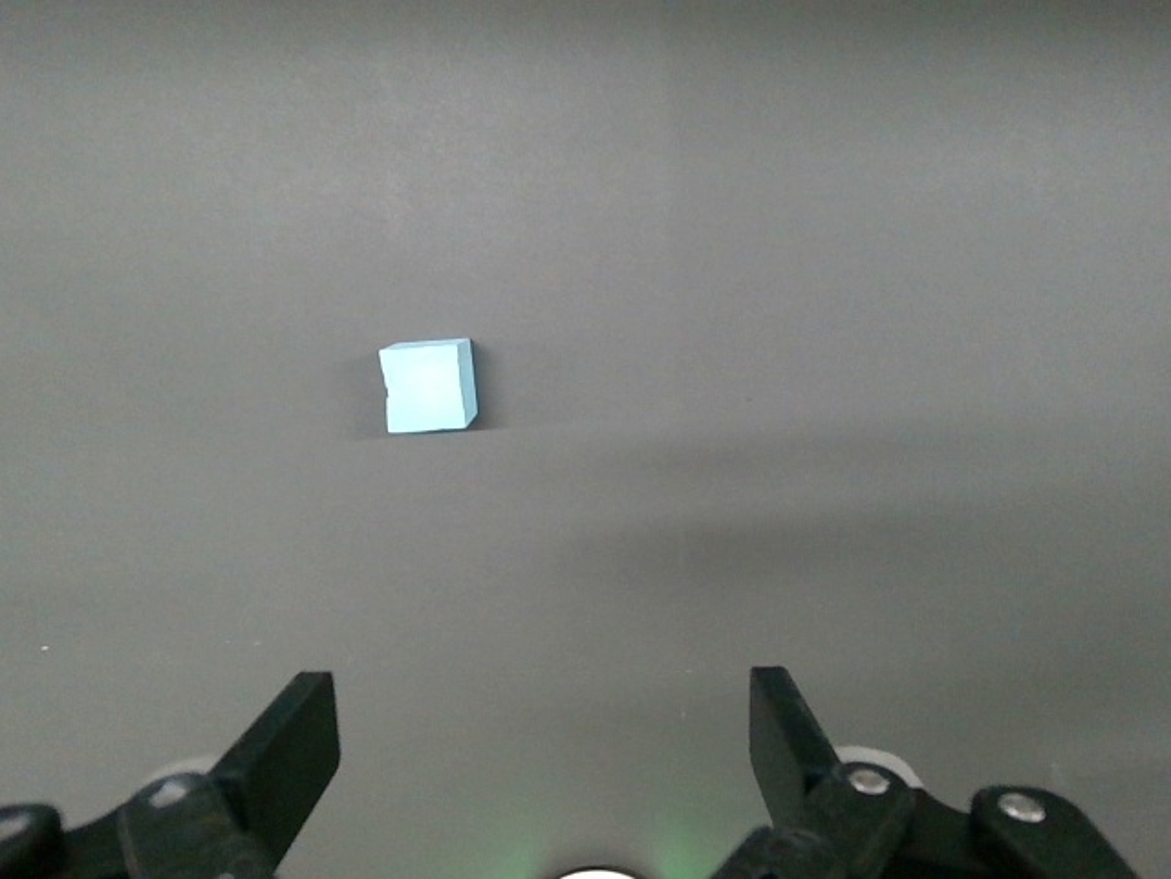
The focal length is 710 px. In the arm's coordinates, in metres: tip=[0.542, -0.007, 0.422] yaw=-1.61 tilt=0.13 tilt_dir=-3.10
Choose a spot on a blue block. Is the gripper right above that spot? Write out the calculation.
Blue block: at (430, 385)
Where the gripper would land: (573, 413)
Offset right in the picture ~ -0.101 m
Offset up in the picture ~ 0.033 m
Picture right, in the arm's axes = (cos(yaw), sin(yaw)) = (cos(-1.61), sin(-1.61)) = (-0.039, -0.999)
Picture up, in the arm's axes = (-sin(yaw), cos(yaw)) = (0.999, -0.039)
Move = offset right * picture right + offset up * picture up = -0.101 * (-0.039, -0.999) + 0.033 * (0.999, -0.039) = (0.037, 0.100) m
Target = tip + move = (0.542, -0.007) + (0.037, 0.100) = (0.579, 0.093) m
Length of the move = sqrt(0.037**2 + 0.100**2) = 0.107 m
Lined up (within 0.02 m)? 0.107 >= 0.02, so no
